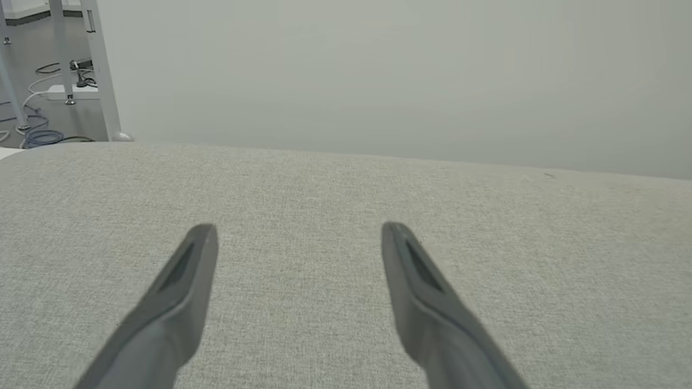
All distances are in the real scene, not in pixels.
Operator: Kindly provide the distance between the spot at pixel (189, 174) and the spot at pixel (32, 44). No need to be exact.
Robot: 251 cm
Operator: how far behind the spot at pixel (60, 227), depth-wise, is the spot at pixel (32, 44)? No need to be exact.
Robot: 182 cm
Operator: Roughly how far is the spot at pixel (291, 173) from the spot at pixel (117, 36) in the actual scene? No need to be exact.
Robot: 45 cm
Operator: I want to know how far the spot at pixel (56, 103) is from the camera. No need to be exact.
Robot: 147 cm
Operator: Guess how far the spot at pixel (15, 347) is from the lens. No need to be exact.
Robot: 21 cm
Operator: Compute the depth of the spot at pixel (291, 173) in camera coordinates. No need to be exact.
Robot: 43 cm
